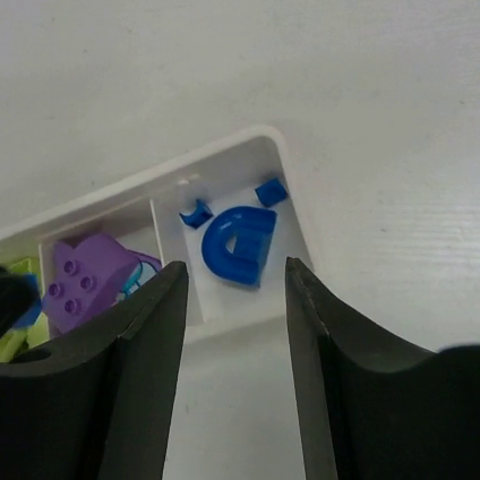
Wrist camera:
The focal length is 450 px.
In a Cartesian frame with y pointing up over the image, would subtracting the y of the purple block at 94,270 from the y of the tiny blue brick at 270,194 give a negative or positive number?
=> positive
For someone standing across from the camera and looking straight back at it, is the purple block at 94,270 to the left or right of the tiny blue brick at 270,194?
=> right
Suppose the tiny blue brick at 270,194 is rotated so it points at the purple block at 94,270. Does it then point left or right in the camera's view?
=> left
